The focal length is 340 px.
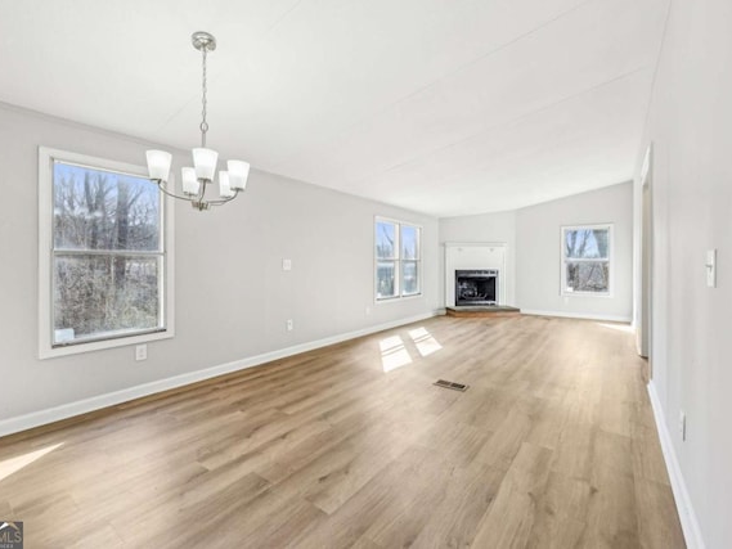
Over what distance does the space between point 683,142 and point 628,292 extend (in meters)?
6.31

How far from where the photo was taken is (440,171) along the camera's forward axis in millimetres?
4862

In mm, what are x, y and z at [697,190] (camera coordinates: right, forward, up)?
(1439, 1523, 364)

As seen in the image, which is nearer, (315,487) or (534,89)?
(315,487)

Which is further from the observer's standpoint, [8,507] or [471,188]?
[471,188]

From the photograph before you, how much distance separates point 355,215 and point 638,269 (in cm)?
408

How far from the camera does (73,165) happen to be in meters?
2.63

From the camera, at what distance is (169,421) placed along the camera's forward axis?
2.53 m

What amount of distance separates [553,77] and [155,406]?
431 centimetres

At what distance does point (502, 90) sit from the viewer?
2.88m

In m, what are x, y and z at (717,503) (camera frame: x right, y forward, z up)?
(1.19, 1.19, -0.78)

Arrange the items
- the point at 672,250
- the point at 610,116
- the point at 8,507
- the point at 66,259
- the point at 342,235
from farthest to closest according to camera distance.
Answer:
the point at 342,235 → the point at 610,116 → the point at 66,259 → the point at 672,250 → the point at 8,507

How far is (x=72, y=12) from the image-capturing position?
164 cm

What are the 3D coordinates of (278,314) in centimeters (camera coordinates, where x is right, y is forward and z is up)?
(-113, 426, -51)

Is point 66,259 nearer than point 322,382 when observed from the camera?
Yes

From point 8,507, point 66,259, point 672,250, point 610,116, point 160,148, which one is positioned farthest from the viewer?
point 610,116

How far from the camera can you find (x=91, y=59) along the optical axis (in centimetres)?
196

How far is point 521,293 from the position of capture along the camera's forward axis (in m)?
8.13

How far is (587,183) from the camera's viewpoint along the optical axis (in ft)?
21.6

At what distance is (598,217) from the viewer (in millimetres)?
7182

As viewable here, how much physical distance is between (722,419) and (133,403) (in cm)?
369

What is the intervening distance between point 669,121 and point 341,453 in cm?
302

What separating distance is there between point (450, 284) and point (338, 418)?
6.06 meters
